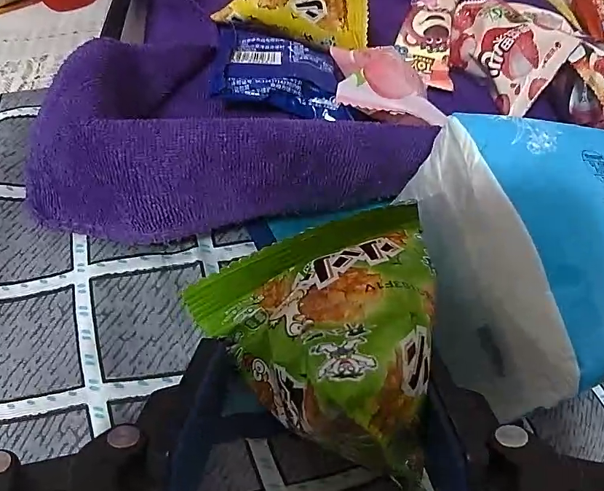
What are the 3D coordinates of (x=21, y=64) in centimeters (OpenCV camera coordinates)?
(-14.4, -9.1, 18.3)

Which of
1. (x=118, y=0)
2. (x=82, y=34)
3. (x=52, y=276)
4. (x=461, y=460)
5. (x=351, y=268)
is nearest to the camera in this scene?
(x=461, y=460)

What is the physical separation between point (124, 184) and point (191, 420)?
0.071 meters

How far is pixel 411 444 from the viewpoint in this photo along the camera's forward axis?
9.3cm

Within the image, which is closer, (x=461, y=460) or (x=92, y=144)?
(x=461, y=460)

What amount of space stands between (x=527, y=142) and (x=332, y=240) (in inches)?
2.56

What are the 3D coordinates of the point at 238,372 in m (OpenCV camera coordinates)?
(-0.017, 0.033, 0.114)

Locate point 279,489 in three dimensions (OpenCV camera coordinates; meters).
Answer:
(-0.006, 0.064, 0.105)

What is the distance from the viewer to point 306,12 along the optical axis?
7.70 inches

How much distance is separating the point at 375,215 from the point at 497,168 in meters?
0.037

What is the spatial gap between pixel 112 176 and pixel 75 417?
0.226 ft

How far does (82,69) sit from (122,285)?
7.3 centimetres

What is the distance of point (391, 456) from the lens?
0.300 ft

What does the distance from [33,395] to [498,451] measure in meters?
0.118

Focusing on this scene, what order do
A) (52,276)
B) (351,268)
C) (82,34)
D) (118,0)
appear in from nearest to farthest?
(351,268) → (52,276) → (118,0) → (82,34)

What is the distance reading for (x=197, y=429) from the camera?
87mm

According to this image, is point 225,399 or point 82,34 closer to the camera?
point 225,399

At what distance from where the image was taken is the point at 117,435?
0.076 m

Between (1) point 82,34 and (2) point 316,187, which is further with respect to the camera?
(1) point 82,34

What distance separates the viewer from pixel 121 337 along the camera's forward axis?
12.1 cm

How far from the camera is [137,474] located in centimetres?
7.0

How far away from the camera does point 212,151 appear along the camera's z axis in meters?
0.124

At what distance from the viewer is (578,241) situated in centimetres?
10.0
